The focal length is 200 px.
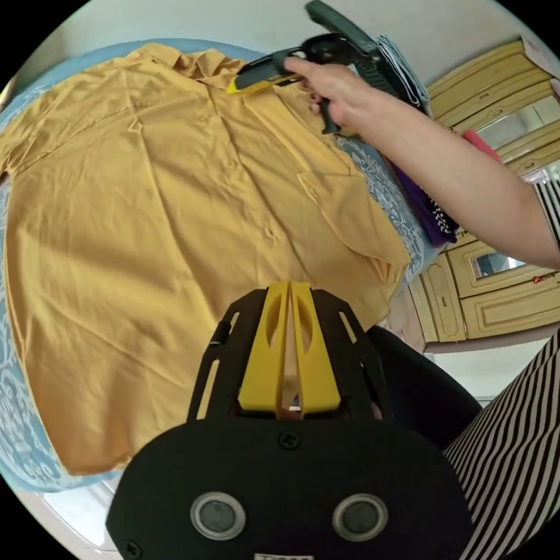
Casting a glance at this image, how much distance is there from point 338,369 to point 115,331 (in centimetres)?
19.4

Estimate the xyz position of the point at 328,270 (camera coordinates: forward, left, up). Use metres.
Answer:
(0.279, -0.069, 0.014)

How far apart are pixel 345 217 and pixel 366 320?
0.182 meters

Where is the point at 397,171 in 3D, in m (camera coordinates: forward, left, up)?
(0.556, -0.401, 0.384)

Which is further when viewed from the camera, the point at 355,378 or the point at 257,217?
the point at 257,217

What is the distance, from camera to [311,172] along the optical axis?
33.0 cm

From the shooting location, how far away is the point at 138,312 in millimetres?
160

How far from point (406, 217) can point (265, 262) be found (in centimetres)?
52.5

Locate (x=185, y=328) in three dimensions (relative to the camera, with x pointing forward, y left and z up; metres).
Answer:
(0.176, 0.092, -0.046)

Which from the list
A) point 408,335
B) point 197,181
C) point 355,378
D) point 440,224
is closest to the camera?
point 355,378

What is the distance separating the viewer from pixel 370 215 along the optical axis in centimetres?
38.1

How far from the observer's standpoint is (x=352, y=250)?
1.038 ft

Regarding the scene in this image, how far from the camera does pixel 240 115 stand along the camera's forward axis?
0.987 feet

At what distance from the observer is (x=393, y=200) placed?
0.506m

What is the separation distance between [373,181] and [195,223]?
1.616ft

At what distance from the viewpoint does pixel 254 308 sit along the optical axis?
0.330 feet

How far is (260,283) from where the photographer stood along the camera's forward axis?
0.228 m

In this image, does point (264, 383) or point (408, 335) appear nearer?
point (264, 383)

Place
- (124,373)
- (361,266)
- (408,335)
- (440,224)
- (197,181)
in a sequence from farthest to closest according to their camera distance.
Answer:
1. (408,335)
2. (440,224)
3. (361,266)
4. (197,181)
5. (124,373)

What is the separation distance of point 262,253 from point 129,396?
0.211m

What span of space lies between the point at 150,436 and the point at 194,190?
27.5 centimetres

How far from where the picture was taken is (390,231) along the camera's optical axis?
1.314 feet
